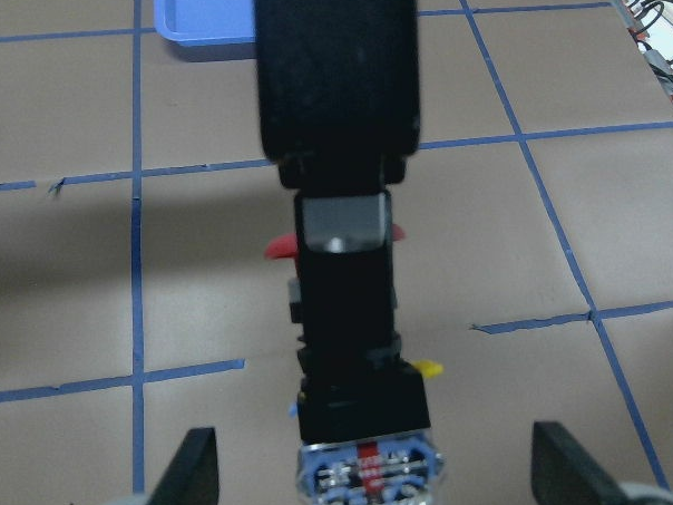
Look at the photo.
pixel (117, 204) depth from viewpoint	22.8 inches
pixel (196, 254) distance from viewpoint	21.9 inches
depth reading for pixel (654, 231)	24.0 inches
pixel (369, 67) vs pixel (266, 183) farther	pixel (266, 183)
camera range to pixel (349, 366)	6.1 inches
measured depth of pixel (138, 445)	18.4 inches
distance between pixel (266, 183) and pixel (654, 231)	18.1 inches
